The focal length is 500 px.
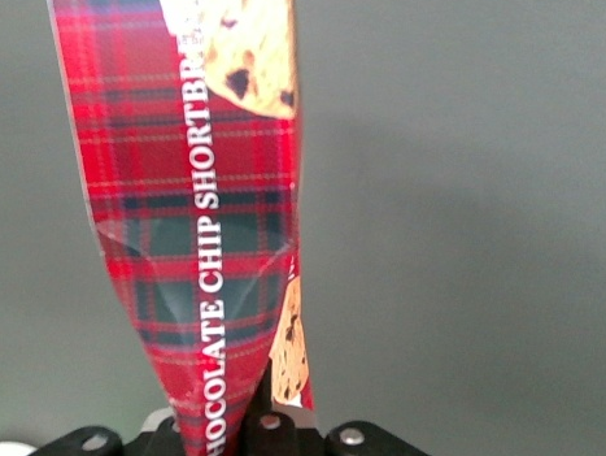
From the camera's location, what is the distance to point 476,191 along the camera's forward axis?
1.423 ft

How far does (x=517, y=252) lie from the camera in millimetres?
452

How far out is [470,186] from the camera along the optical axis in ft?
1.419

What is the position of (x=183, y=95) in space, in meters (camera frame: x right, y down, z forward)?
(-0.021, -0.023, 0.087)

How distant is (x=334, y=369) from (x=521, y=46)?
12.78 inches

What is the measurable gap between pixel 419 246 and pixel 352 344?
115 millimetres

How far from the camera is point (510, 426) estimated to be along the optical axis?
508mm

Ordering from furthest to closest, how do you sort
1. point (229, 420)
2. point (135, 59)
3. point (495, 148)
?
1. point (495, 148)
2. point (229, 420)
3. point (135, 59)

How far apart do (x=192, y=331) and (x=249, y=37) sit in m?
0.056

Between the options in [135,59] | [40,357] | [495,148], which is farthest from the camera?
[40,357]

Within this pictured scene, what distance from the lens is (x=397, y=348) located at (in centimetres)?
48.3

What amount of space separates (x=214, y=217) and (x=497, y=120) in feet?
1.227

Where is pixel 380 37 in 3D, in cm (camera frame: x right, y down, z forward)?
(6.1, -14.9, 39.4)

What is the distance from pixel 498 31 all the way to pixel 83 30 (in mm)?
381

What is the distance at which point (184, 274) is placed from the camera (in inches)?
3.76

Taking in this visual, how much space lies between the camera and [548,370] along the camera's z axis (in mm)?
489

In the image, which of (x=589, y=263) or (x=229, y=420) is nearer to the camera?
(x=229, y=420)

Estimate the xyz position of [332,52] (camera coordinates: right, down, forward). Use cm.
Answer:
(2.3, -14.0, 39.9)

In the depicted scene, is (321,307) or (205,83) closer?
(205,83)

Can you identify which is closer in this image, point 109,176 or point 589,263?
point 109,176

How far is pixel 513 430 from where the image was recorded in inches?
20.04

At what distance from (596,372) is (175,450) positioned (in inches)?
19.45

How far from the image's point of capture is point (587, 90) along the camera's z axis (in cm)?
40.7
